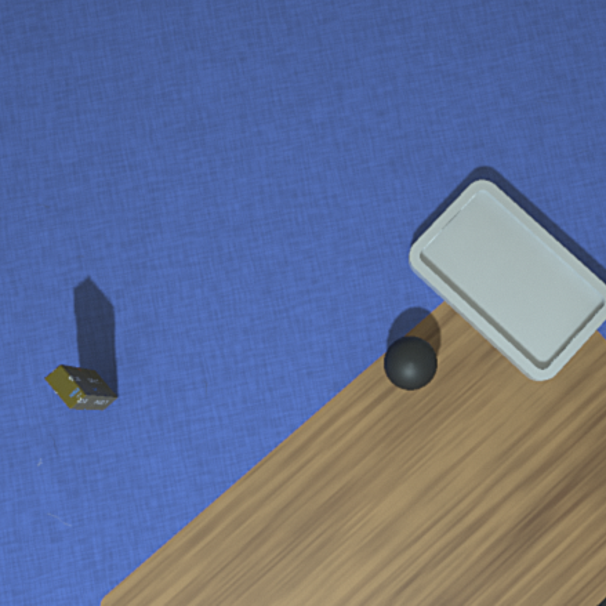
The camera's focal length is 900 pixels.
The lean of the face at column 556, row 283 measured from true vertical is 90°.
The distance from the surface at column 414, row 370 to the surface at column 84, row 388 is 0.226 m.
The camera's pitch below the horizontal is 82°.
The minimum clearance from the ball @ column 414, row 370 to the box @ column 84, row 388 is 0.199 m.
